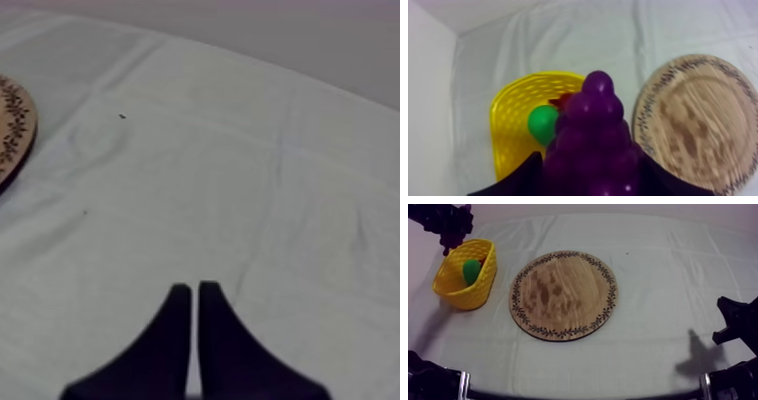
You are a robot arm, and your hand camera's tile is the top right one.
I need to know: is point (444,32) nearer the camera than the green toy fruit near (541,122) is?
no

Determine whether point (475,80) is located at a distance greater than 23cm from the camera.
yes

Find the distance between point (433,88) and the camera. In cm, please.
41.5cm

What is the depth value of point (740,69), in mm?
375mm

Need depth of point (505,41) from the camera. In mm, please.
495mm

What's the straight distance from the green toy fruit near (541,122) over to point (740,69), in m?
0.473m

